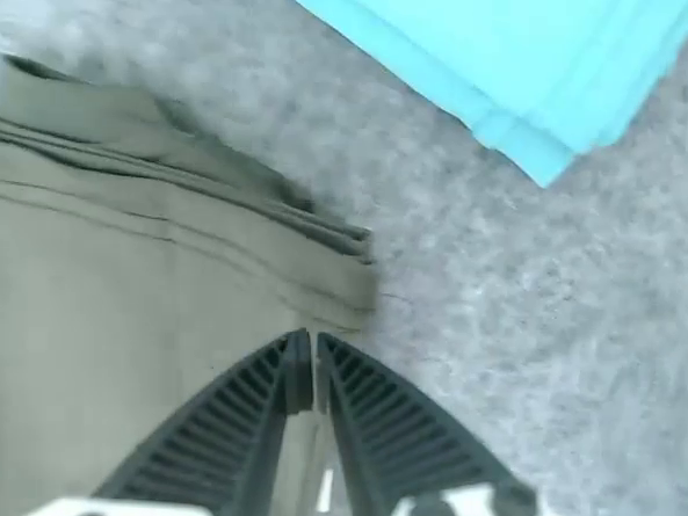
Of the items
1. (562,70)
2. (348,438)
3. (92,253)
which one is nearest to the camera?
(348,438)

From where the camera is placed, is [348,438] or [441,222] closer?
[348,438]

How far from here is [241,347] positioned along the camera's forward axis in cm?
16.6

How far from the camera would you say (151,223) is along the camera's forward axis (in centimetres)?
15.8

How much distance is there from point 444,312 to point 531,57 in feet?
0.270

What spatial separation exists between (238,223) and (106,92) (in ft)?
0.179

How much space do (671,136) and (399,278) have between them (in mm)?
98

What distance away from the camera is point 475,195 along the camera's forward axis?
0.174m

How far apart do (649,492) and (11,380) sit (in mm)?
212

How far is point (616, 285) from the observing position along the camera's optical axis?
0.566 feet

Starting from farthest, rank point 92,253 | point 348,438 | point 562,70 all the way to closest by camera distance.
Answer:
point 92,253
point 562,70
point 348,438

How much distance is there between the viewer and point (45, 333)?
0.163m

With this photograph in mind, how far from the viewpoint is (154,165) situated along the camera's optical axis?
0.157 metres

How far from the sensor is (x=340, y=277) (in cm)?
16.5

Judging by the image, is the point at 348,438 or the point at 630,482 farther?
the point at 630,482

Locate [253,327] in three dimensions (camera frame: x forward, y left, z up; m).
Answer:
(0.164, 0.028, -0.022)

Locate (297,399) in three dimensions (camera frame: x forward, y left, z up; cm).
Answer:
(12.1, 1.1, -3.3)

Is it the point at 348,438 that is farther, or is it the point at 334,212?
the point at 334,212

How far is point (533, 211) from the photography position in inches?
6.81

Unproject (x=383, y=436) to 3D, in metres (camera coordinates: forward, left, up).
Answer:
(0.094, -0.007, -0.032)

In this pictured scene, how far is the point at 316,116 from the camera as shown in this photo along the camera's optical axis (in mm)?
176

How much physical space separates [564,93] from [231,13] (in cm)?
10.9
